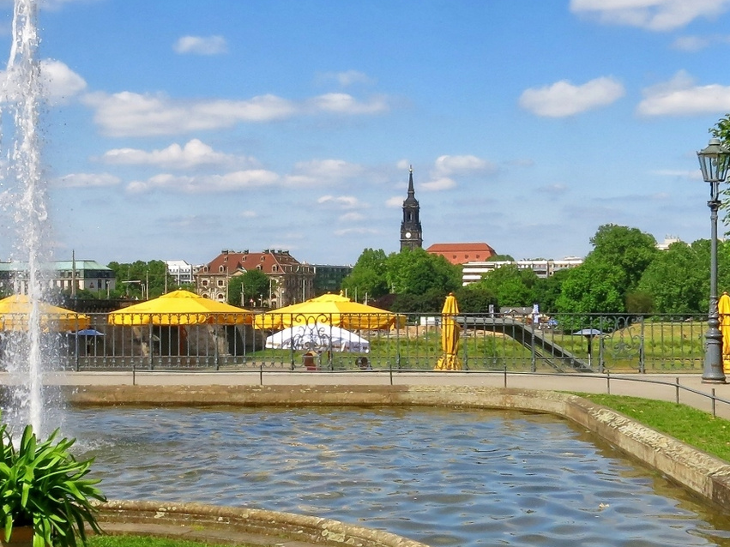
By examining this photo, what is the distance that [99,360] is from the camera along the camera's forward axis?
97.8ft

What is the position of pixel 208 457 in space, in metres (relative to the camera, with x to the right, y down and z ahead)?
(-2.15, 2.52, 15.16)

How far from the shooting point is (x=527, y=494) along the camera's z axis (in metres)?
12.8

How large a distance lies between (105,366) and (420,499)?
18275 mm

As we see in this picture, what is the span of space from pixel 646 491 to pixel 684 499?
556 millimetres

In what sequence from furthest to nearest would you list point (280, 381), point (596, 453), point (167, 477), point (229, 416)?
point (280, 381) > point (229, 416) > point (596, 453) > point (167, 477)

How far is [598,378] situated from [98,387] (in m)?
10.5

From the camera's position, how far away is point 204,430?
58.9ft

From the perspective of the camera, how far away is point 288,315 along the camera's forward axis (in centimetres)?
3435

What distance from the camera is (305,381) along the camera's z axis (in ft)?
77.7

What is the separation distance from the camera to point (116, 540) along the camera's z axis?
8972 mm

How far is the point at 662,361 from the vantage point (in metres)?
30.1

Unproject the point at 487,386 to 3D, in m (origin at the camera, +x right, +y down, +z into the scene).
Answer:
(2.32, 2.17, 22.01)

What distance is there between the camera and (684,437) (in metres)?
15.6

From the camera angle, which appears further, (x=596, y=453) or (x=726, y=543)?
(x=596, y=453)

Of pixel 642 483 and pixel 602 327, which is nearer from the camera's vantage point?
pixel 642 483

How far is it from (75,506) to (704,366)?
20635 millimetres

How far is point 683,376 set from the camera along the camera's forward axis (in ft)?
85.9

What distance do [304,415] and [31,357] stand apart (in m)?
4.98

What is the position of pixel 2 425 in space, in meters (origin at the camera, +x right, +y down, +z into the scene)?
(-2.26, 0.95, 6.76)

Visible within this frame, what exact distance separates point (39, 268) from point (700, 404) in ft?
38.7

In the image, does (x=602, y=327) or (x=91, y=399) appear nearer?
(x=91, y=399)

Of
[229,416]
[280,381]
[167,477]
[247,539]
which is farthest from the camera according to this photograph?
[280,381]
